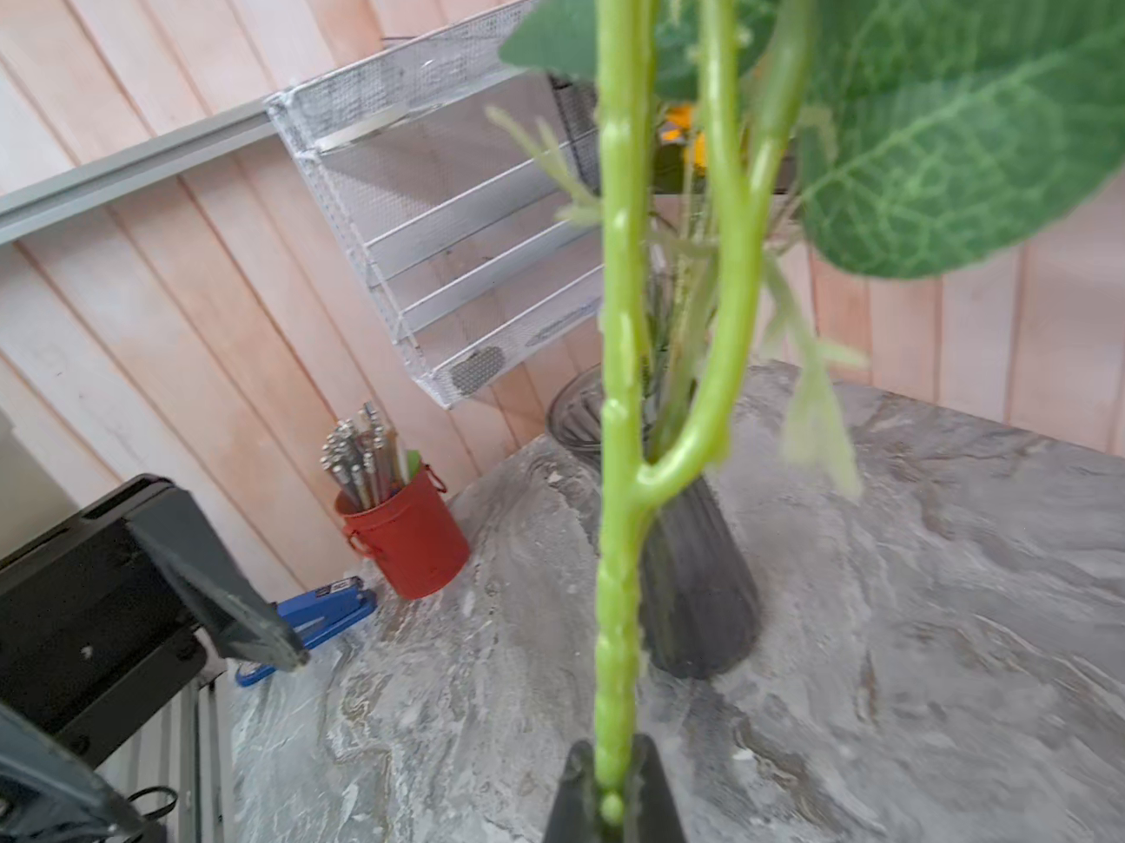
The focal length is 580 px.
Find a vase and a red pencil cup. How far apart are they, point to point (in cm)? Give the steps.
Vase: pixel (698, 605), depth ≈ 40.6 cm
Red pencil cup: pixel (402, 532), depth ≈ 58.0 cm
Gap across the image ≈ 27.0 cm
Depth gap = 58.0 - 40.6 = 17.4 cm
Distance = √(gap across the image² + depth gap²) = √(27.0² + 17.4²) = 32.1 cm
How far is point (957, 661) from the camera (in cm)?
38.8
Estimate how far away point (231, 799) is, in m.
0.50
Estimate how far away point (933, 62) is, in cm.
5.5
